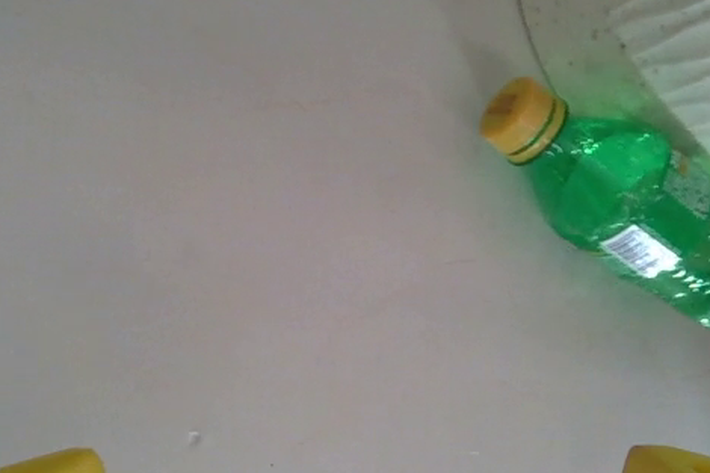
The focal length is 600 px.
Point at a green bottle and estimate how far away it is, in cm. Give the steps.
Position in the image: (647, 219)
Edge pixels: (589, 250), (675, 151)
Span in the image = √((675 - 589)² + (250 - 151)²) = 131 px
Physical span ≈ 5.2 cm
Distance = focal length × physical span / span in the image = 600 × 5.2 / 131 = 23.8 cm
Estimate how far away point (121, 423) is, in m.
0.21
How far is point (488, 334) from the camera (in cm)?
27.4
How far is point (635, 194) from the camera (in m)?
0.23
